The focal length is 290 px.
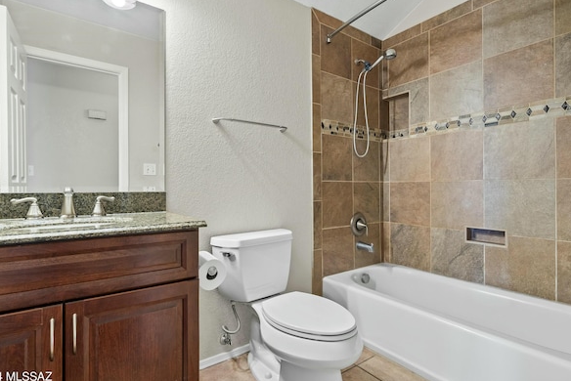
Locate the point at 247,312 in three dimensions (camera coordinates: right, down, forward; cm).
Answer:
(-23, 74, 180)

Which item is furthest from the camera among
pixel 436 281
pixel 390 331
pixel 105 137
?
pixel 436 281

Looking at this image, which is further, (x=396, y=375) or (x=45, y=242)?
(x=396, y=375)

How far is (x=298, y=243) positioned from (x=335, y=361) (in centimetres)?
92

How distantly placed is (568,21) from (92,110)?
2.50 m

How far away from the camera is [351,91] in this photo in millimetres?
2268

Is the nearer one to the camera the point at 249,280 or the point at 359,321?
the point at 249,280

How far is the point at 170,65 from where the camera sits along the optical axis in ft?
4.93

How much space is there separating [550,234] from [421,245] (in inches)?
29.6

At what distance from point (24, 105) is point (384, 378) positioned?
214 centimetres

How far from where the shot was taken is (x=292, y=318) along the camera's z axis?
4.25ft

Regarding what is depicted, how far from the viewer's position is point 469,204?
1987mm

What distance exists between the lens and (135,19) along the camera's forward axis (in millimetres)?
1449

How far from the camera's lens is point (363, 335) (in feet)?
6.05

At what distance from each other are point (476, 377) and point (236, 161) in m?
1.58

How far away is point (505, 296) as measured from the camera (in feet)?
5.71

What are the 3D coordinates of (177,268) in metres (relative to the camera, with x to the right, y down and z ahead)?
(-0.39, 0.28, 1.04)

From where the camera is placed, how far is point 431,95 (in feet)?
7.14

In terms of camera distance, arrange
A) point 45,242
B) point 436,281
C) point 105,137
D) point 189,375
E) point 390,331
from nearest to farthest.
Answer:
point 45,242, point 189,375, point 105,137, point 390,331, point 436,281

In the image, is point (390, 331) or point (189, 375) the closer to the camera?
point (189, 375)

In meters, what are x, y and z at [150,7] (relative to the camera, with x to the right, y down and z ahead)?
(-0.69, -0.93, 1.46)

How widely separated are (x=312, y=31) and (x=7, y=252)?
6.70 feet

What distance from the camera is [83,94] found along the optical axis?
1343mm
